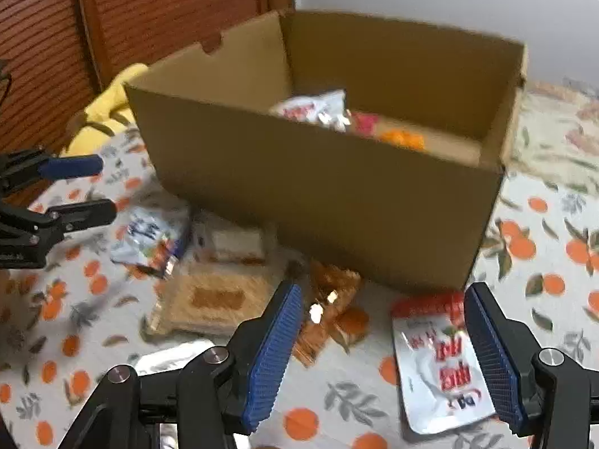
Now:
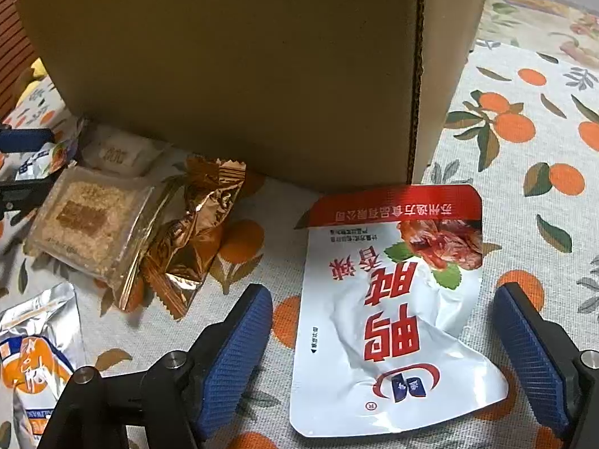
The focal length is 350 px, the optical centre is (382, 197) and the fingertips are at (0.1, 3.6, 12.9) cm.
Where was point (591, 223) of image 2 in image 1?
[567, 313]
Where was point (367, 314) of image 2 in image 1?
[439, 366]
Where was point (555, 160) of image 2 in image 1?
[547, 271]
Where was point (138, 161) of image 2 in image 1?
[255, 251]
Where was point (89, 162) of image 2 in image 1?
[209, 252]
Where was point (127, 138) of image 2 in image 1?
[238, 230]
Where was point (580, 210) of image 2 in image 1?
[560, 304]
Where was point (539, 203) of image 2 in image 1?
[534, 301]
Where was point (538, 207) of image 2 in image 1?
[533, 303]
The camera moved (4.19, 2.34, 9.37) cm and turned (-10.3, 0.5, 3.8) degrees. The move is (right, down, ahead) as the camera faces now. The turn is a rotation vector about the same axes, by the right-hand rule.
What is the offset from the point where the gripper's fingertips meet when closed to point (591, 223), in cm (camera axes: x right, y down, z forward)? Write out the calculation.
Same point in image 1: (567, 313)
Lens distortion: too large to triangulate
Depth ≈ 13.8 cm
Right of the camera ≈ 9.6 cm
Down from the camera ≈ 1.2 cm
From the fingertips = (right, down, depth) - fingertips = (9.6, 1.2, 13.8) - (0.1, 3.6, 12.9) = (9.5, -2.4, 0.9) cm
Would the fingertips close on that exact spot? no
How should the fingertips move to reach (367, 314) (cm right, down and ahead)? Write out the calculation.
Same point in image 1: (439, 366)
Lens distortion: too large to triangulate
Depth ≈ 10.6 cm
Right of the camera ≈ -0.5 cm
Down from the camera ≈ 3.7 cm
From the fingertips = (right, down, depth) - fingertips = (-0.5, 3.7, 10.6) - (0.1, 3.6, 12.9) = (-0.6, 0.1, -2.3) cm
Would the fingertips close on that exact spot? yes
